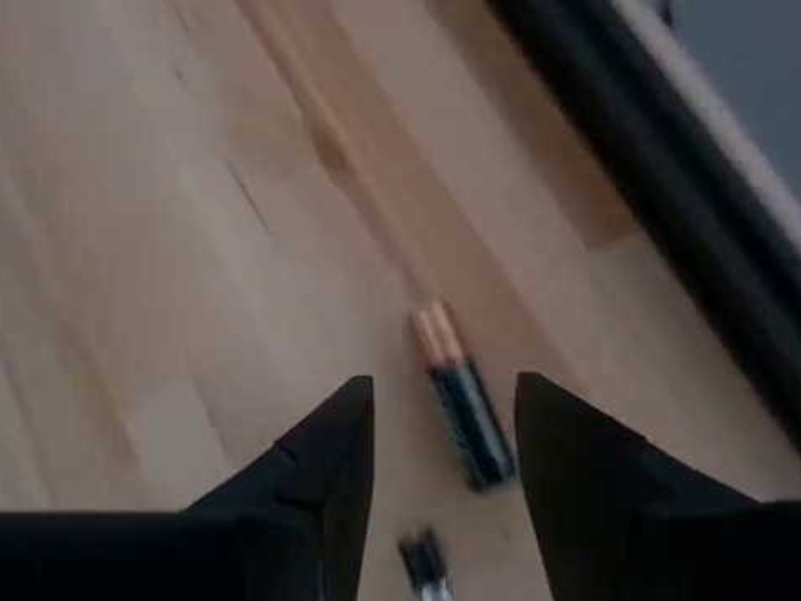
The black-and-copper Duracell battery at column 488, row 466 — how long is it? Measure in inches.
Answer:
Approx. 2.0 in
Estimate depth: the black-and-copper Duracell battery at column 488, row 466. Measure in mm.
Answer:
Approx. 138 mm
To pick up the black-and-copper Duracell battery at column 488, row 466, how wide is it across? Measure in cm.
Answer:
Approx. 1.2 cm
